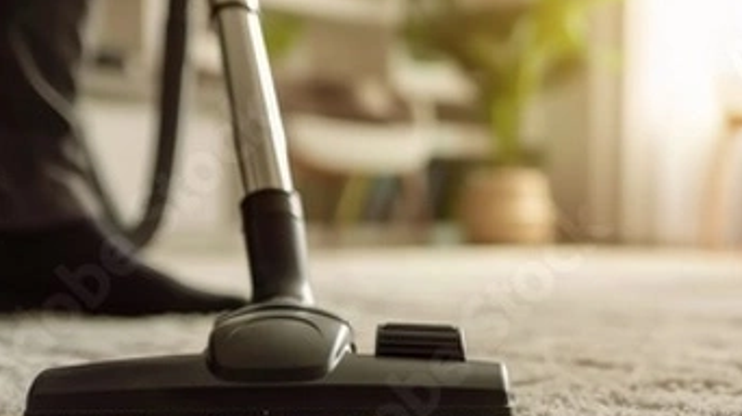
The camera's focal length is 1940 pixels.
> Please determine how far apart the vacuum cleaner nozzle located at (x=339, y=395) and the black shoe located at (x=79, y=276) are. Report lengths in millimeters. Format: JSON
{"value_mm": 422}
